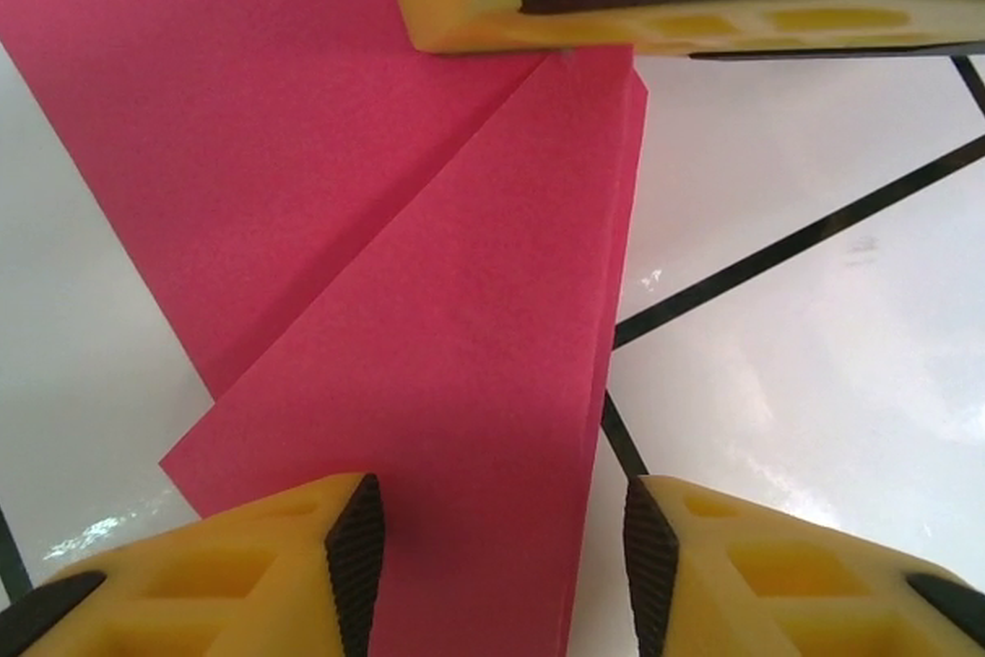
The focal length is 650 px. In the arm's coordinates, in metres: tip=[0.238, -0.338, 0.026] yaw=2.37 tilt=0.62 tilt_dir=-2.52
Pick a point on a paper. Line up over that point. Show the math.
Paper: pixel (451, 334)
Spot straight below the gripper: (492, 487)
Gap right in the image ~ -0.007 m
Gap up in the image ~ 0.025 m
Image right, in the arm's axes = (cos(yaw), sin(yaw)) = (cos(2.37), sin(2.37)) = (-0.717, 0.697)
Image up, in the arm's axes = (-sin(yaw), cos(yaw)) = (-0.697, -0.717)
Move = gap right * image right + gap up * image up = -0.007 * (-0.717, 0.697) + 0.025 * (-0.697, -0.717) = (-0.012, -0.023) m
Target = tip + move = (0.238, -0.338) + (-0.012, -0.023) = (0.226, -0.361) m
Length of the move = sqrt((-0.012)**2 + (-0.023)**2) = 0.026 m
Lined up to begin with (within 0.02 m)? 0.026 >= 0.02, so no
